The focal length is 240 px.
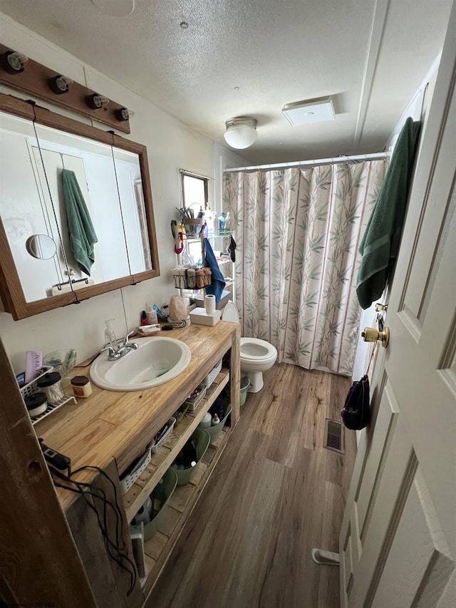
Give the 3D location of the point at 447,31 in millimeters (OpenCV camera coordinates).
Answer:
(548, -678, 605)

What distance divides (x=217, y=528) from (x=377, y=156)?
262 centimetres

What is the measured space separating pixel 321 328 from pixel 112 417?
2.00m

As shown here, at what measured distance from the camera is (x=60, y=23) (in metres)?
0.85

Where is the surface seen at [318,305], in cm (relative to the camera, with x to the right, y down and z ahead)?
(86, 1, 232)

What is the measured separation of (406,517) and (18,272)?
53.9 inches

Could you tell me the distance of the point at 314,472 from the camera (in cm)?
153

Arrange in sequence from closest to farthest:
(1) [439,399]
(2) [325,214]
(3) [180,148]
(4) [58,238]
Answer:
(1) [439,399], (4) [58,238], (3) [180,148], (2) [325,214]

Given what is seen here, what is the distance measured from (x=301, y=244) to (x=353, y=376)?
135 centimetres

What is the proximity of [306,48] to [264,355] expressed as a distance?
192 centimetres

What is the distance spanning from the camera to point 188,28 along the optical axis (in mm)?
877

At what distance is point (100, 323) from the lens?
1305 millimetres

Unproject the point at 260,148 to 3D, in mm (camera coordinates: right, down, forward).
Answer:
(312, -1495, 2338)

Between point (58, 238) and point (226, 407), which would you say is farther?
point (226, 407)

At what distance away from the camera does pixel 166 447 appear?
1.11 metres

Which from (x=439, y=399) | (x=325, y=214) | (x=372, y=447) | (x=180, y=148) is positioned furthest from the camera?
(x=325, y=214)

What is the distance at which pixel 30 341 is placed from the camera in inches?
39.6

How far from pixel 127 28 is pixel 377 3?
0.84 metres

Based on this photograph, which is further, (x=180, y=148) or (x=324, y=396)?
(x=324, y=396)

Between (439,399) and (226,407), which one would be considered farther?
(226,407)

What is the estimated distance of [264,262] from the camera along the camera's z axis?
8.06 ft

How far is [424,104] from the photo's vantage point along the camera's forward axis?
110 cm

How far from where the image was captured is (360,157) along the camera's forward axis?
185 centimetres
